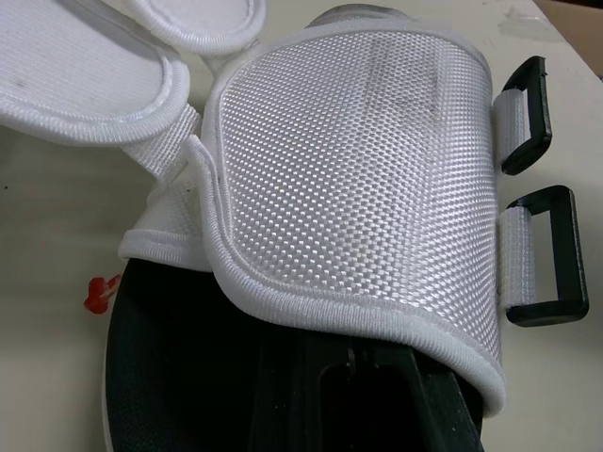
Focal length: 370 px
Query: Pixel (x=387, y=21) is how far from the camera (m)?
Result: Pixel (x=387, y=21) sits about 0.113 metres away.
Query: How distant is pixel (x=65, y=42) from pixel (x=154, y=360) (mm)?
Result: About 81 millimetres apart.
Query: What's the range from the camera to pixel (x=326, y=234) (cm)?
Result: Pixel (x=326, y=234) sits about 7.3 centimetres away.
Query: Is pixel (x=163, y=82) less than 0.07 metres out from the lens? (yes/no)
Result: no
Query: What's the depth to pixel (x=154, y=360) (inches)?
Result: 3.7 inches from the camera.
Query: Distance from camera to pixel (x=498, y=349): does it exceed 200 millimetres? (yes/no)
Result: no
